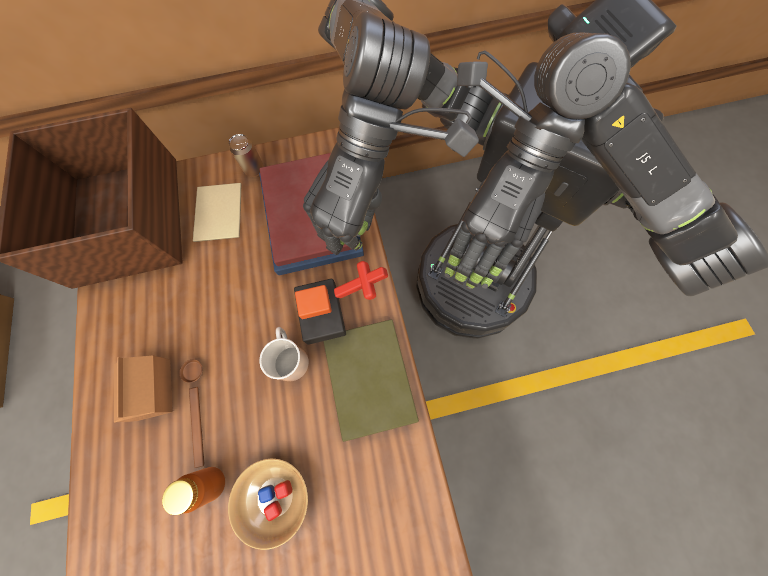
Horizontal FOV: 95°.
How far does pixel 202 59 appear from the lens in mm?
1179

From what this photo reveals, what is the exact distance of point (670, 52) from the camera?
1654 millimetres

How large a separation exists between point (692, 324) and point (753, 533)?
34.16 inches

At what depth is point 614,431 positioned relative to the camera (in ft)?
5.139

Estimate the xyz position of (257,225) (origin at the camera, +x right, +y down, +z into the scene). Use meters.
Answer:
(-0.361, -0.178, 1.006)

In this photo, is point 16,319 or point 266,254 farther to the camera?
point 16,319

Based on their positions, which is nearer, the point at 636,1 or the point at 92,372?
the point at 636,1

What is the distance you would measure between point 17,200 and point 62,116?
23.34 inches

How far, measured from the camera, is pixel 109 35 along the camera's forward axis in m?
1.052

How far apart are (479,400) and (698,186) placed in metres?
1.385

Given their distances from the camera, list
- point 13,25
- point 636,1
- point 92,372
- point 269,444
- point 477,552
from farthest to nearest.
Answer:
point 477,552 → point 13,25 → point 92,372 → point 269,444 → point 636,1

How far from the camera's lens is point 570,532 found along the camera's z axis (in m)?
1.447

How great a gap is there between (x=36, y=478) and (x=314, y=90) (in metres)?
2.051

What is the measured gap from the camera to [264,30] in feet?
3.746

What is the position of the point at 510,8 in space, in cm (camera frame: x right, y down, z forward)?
(45.6, -100.8, 127.1)

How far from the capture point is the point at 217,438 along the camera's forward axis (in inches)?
32.49

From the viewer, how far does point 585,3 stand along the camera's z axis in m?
1.318

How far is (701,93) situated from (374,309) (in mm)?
2419

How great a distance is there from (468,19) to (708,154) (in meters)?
1.749

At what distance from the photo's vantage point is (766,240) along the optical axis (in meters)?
1.849

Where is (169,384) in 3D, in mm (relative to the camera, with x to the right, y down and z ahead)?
(-522, 235, 858)

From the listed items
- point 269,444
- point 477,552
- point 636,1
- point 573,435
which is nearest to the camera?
point 636,1

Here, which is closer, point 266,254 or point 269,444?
point 269,444
